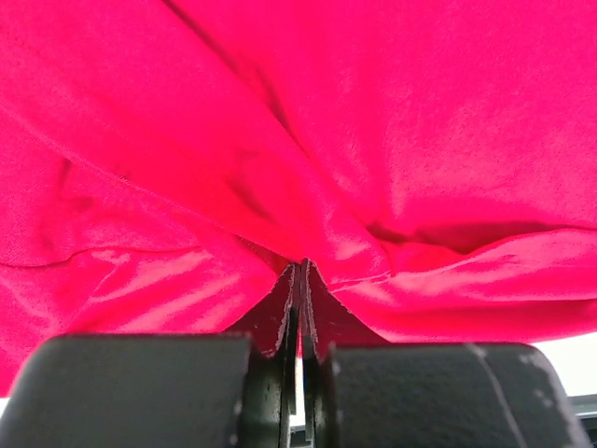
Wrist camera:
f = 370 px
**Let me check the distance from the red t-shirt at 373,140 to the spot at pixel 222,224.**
roughly 76 mm

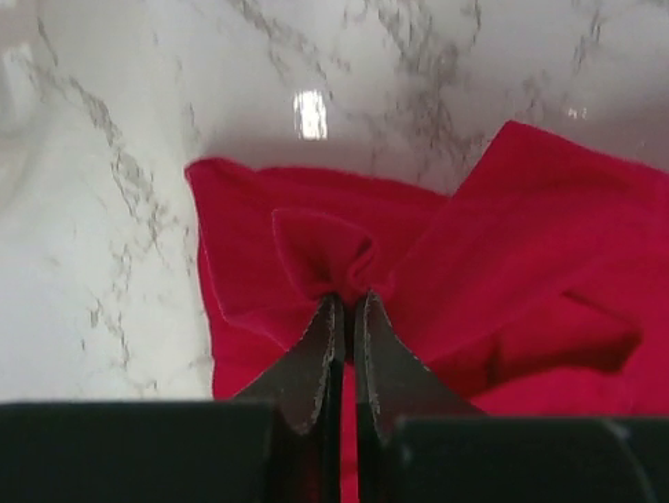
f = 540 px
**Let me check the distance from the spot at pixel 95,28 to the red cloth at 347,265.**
roughly 190 mm

